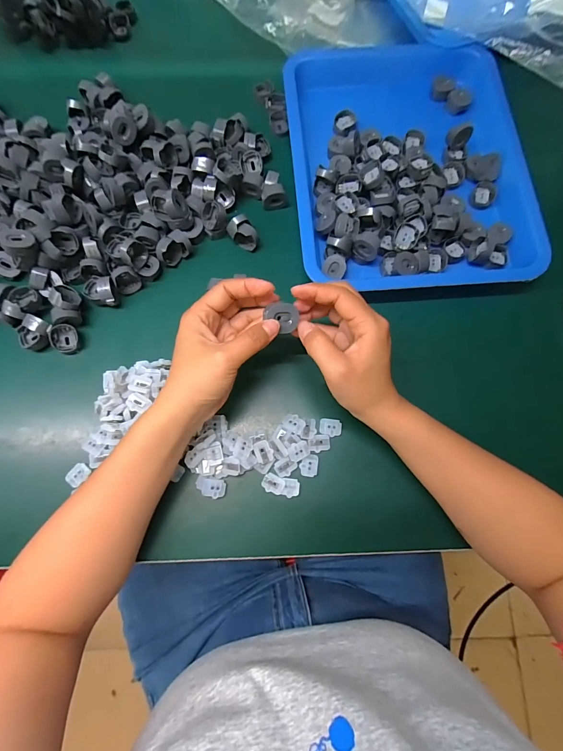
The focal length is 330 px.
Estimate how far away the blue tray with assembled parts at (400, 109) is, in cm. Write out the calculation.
Edge pixels: (293, 171), (529, 171)
Physical span ≈ 27.6 cm
Apparent span = 529 − 293 = 236 px
Depth = focal length × physical span ÷ apparent span = 330 × 27.6 ÷ 236 = 38.6 cm
